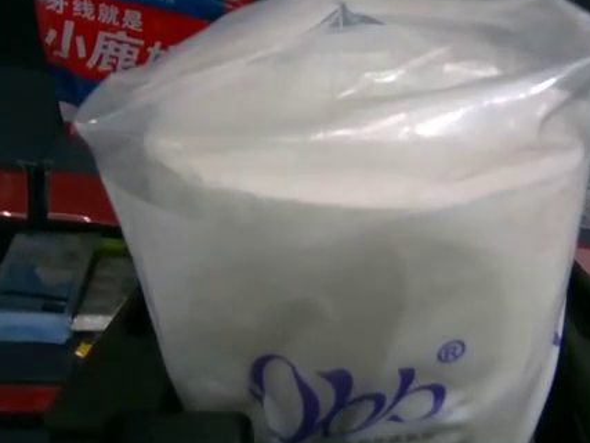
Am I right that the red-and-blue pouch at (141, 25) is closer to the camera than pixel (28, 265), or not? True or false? true
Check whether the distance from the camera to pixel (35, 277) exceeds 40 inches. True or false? false
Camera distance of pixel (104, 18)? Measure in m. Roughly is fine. 0.33 meters
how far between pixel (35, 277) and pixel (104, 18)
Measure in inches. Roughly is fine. 20 inches
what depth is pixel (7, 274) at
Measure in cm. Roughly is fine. 71 centimeters
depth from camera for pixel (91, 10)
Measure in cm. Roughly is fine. 33 centimeters
